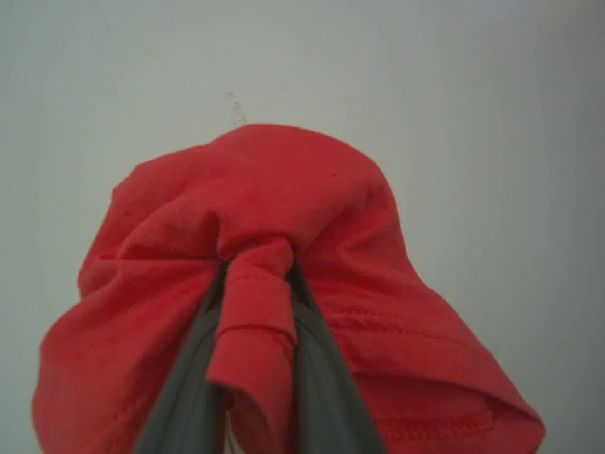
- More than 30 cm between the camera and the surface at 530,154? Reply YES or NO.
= YES.
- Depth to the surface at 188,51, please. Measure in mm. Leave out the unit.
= 386
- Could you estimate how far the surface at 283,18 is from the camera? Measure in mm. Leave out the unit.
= 420
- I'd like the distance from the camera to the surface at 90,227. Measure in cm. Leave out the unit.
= 35.0
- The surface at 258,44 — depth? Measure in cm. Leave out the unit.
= 41.2
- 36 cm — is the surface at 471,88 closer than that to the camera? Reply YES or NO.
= NO.
